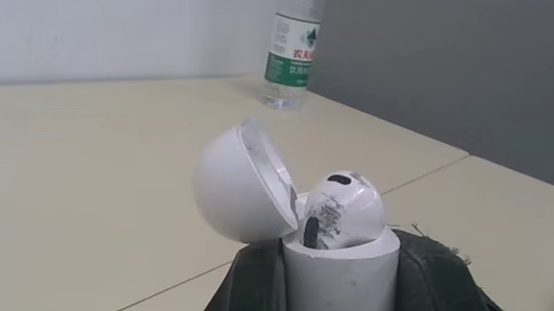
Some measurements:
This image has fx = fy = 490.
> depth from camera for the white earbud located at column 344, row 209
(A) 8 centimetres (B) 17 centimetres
A
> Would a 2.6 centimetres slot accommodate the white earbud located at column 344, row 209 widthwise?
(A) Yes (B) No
A
